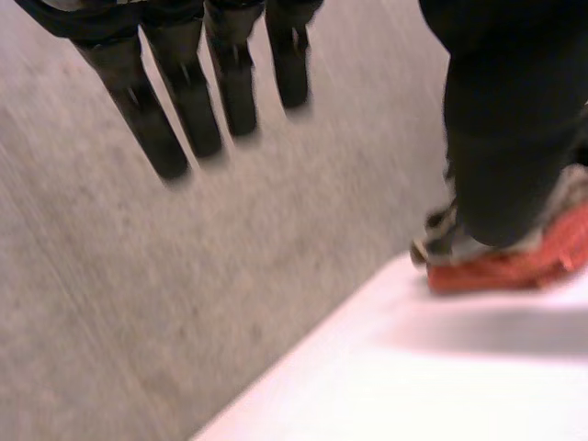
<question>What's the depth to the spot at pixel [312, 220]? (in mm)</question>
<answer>807 millimetres</answer>
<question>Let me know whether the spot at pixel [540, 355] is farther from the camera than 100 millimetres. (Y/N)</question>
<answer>Y</answer>
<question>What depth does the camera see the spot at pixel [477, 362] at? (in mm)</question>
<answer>395 millimetres</answer>
